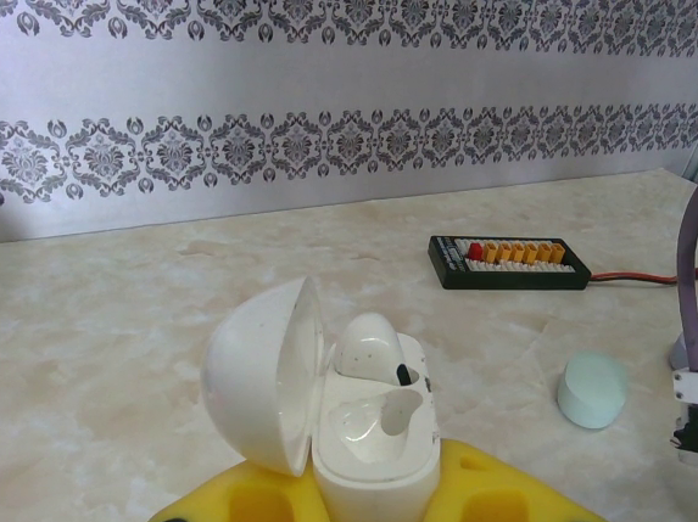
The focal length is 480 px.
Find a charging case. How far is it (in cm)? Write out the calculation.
Pixel: (288, 400)
Edge pixels: (240, 307), (428, 501)
Span in pixels = √((428 − 240)² + (501 − 307)²) = 270 px
Physical span ≈ 4.2 cm
Distance = focal length × physical span / span in pixels = 480 × 4.2 / 270 = 7.5 cm
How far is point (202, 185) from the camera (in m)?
0.48
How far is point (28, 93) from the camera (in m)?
0.38
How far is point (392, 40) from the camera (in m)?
0.48
